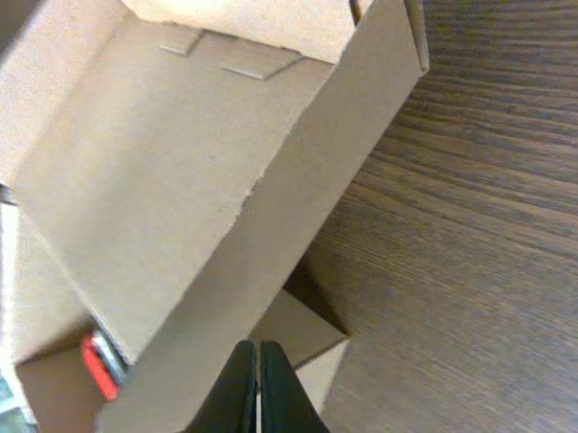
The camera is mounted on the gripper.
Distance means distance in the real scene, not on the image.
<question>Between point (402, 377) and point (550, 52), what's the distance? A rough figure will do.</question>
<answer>about 14 cm</answer>
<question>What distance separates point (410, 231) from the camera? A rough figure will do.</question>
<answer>about 17 cm</answer>
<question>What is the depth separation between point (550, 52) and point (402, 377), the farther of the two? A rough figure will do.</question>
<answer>about 5 cm</answer>
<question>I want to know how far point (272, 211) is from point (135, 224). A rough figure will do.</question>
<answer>about 8 cm</answer>
